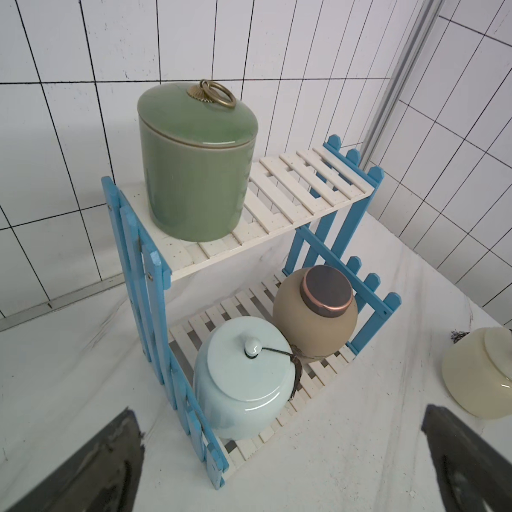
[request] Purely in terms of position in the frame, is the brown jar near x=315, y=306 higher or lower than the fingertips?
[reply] higher
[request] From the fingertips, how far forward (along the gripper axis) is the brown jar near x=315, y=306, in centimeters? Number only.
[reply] 23.9
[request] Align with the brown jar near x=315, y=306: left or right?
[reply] right
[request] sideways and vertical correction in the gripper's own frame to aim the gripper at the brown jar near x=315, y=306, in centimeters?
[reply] right by 5.0; down by 13.1
